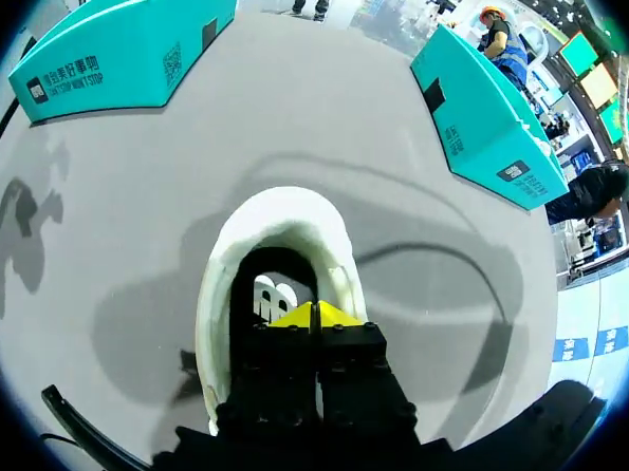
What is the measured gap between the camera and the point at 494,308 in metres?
0.249

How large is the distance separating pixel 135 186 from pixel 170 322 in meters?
0.129

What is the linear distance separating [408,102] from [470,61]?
14.1 centimetres

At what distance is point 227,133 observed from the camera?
0.656 feet

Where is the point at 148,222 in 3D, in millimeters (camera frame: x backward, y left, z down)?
(-157, 145, -9)

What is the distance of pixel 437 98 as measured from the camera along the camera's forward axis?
0.295m

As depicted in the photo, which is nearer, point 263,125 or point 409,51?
point 263,125

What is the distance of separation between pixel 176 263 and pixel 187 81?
228mm

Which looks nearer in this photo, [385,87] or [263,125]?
[263,125]

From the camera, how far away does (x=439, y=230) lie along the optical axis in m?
0.246

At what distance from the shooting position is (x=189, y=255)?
6.42 inches

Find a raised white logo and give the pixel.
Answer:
(273, 295)

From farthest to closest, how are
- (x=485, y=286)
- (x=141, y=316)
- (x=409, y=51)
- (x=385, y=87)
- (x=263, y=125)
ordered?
(x=409, y=51) → (x=385, y=87) → (x=485, y=286) → (x=263, y=125) → (x=141, y=316)

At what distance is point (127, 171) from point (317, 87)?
0.255 meters

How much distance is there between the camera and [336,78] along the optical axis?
0.890 feet

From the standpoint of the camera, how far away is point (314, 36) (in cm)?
30.1

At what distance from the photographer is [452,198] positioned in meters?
0.271

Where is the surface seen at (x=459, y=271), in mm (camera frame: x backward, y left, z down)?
(-241, -184, 49)
